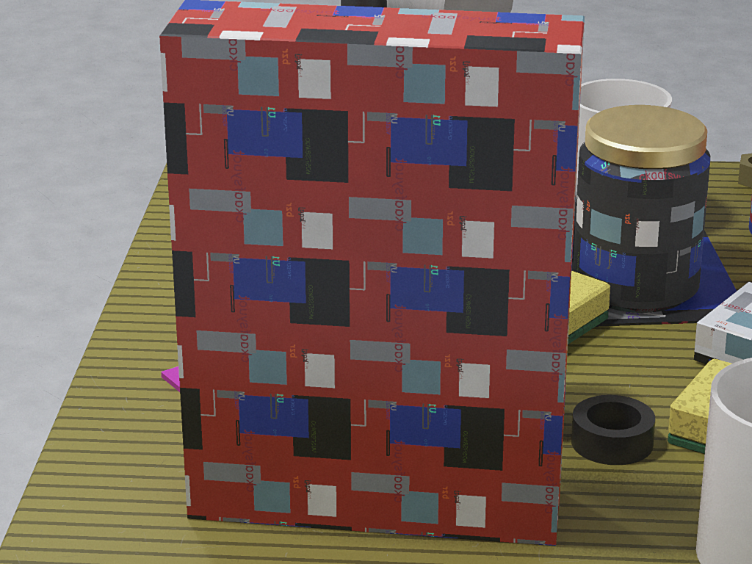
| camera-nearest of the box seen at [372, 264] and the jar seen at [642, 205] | box |
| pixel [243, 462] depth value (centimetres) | 100.3 |
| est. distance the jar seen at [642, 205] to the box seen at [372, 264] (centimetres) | 31.5 |
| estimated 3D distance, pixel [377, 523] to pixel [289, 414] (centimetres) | 8.1 |
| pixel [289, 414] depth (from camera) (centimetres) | 98.5 |
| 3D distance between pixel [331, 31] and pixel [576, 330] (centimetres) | 37.4 |
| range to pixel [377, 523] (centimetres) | 101.0 |
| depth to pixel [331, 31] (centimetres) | 89.9 |
